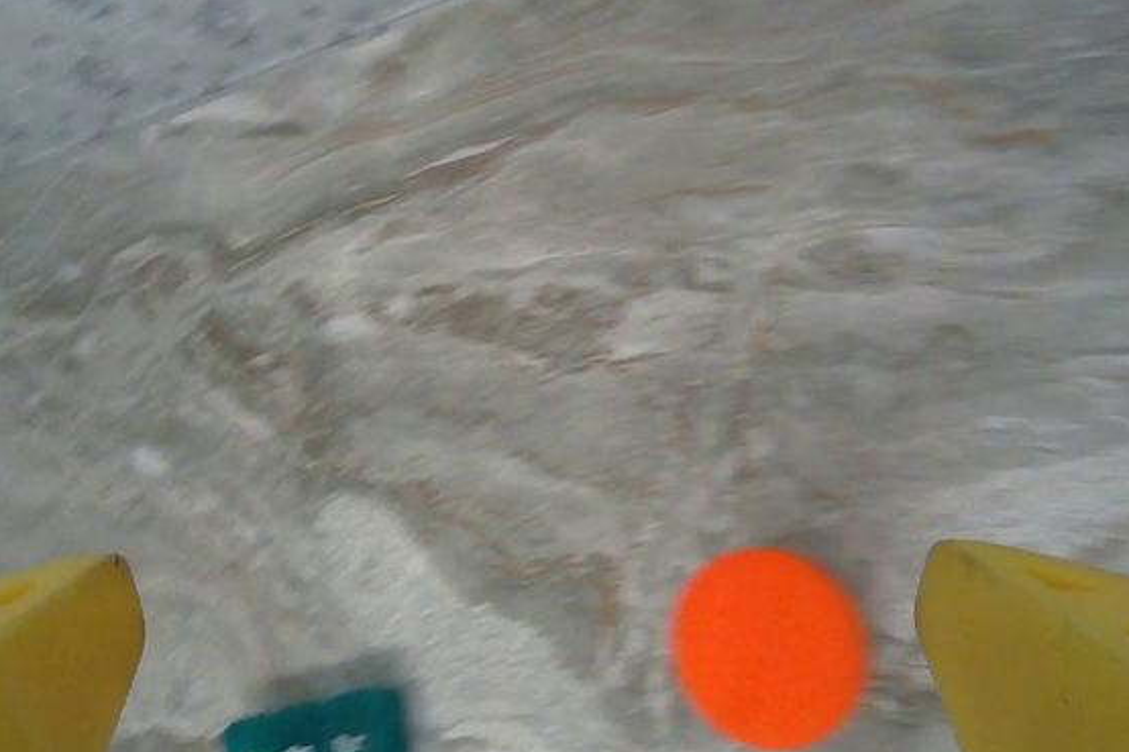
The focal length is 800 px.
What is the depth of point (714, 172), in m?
0.385
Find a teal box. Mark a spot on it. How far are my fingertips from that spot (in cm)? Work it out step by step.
Where the fingertips would meet: pixel (529, 587), depth ≈ 9.3 cm
Teal box: pixel (316, 738), depth ≈ 34.5 cm
Ahead = object depth − fingertip depth = 34.5 − 9.3 = 25.2 cm
Right of the fingertips ≈ -9.0 cm
Down from the fingertips ≈ 16.3 cm
Straight-line distance = √(ahead² + right² + down²) = √(25.2² + (-9.0)² + 16.3²) = 31.3 cm
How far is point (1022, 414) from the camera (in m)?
0.299
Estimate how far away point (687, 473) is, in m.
0.343
